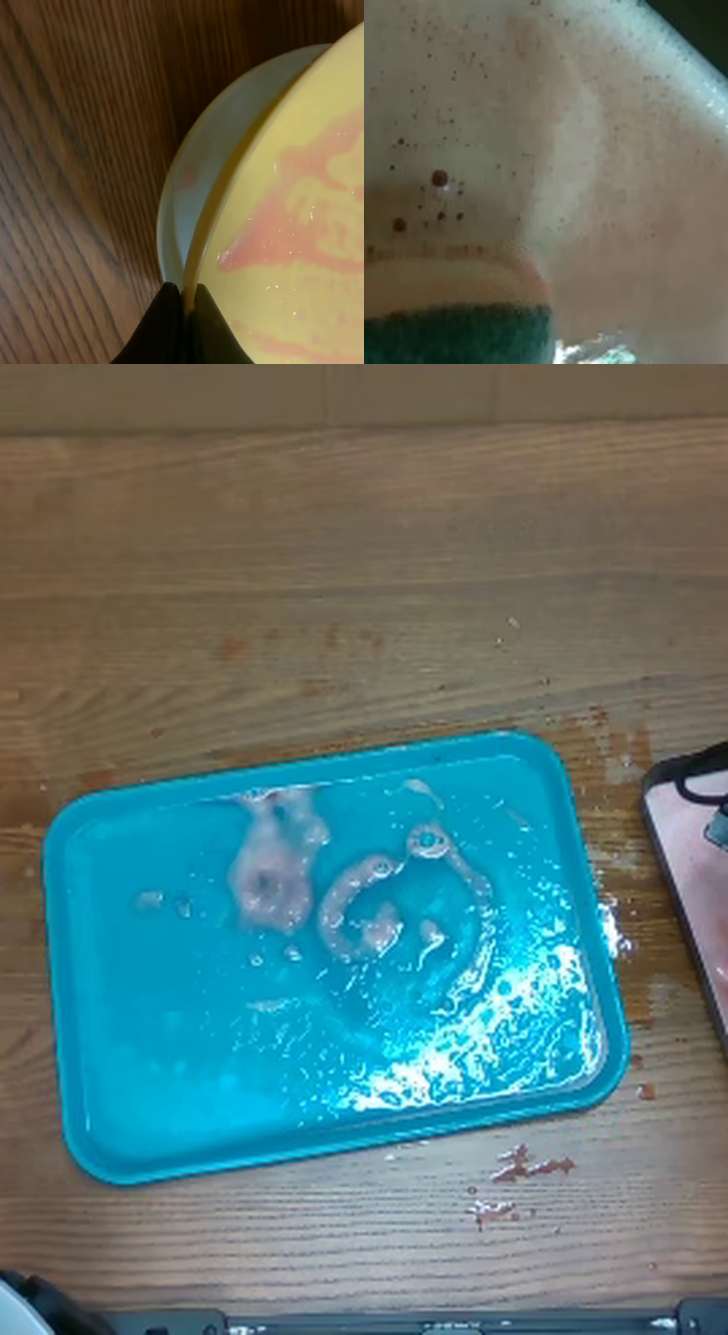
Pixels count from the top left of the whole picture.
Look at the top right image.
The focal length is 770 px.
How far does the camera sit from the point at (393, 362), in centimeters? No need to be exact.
12 cm, roughly.
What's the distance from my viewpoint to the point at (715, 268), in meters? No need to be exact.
It's roughly 0.17 m from the lens.
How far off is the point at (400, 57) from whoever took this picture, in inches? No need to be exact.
The depth is 6 in.
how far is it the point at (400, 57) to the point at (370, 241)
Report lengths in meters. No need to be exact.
0.04 m
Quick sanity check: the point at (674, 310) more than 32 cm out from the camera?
No
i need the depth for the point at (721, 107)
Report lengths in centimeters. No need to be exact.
17 cm or so.
